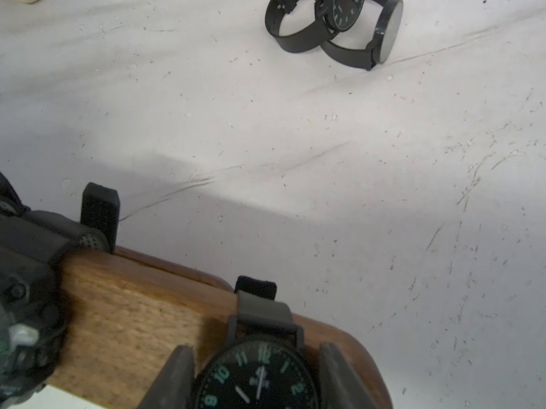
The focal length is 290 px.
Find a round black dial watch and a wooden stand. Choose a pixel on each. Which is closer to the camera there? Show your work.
Round black dial watch: at (254, 404), depth ≈ 8.4 cm
Wooden stand: at (147, 305), depth ≈ 10.8 cm
Comparison: 8.4 < 10.8
Closer to the camera: round black dial watch
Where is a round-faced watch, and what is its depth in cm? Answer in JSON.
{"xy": [361, 58], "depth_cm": 21.4}
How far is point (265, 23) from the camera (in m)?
0.229
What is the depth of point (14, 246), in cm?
10.9
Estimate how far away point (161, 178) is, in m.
0.217
